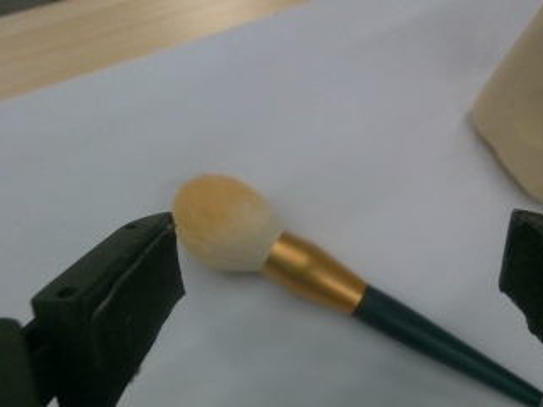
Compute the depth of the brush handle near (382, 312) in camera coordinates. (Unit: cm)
about 16.4 cm
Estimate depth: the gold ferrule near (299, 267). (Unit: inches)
about 6.4 in
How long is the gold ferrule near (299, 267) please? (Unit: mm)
about 45 mm
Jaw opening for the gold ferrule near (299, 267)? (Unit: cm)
about 2.2 cm
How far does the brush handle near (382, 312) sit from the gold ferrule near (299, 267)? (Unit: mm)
about 43 mm
